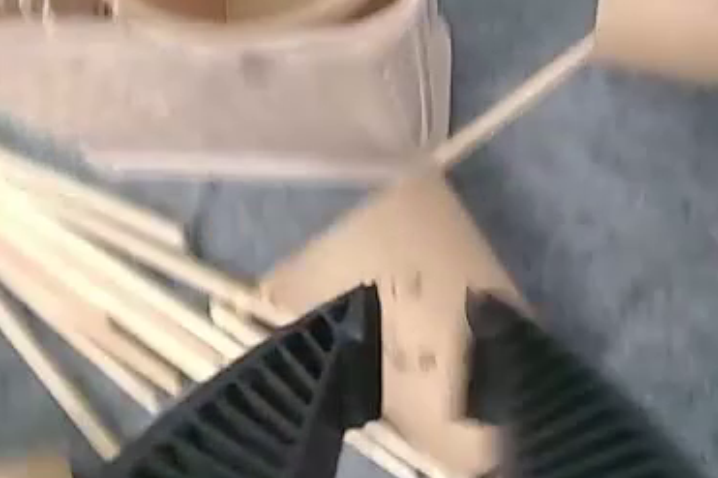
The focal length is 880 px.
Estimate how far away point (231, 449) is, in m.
0.093
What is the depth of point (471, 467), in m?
0.305
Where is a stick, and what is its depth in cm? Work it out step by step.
Position in the image: (573, 57)
Endpoints: (435, 163), (592, 44)
Apparent size = √((592 − 435)² + (163 − 44)²) = 197 px
Real size ≈ 7.4 cm
Depth = focal length × real size / apparent size = 880 × 7.4 / 197 = 33.1 cm
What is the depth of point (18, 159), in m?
0.354
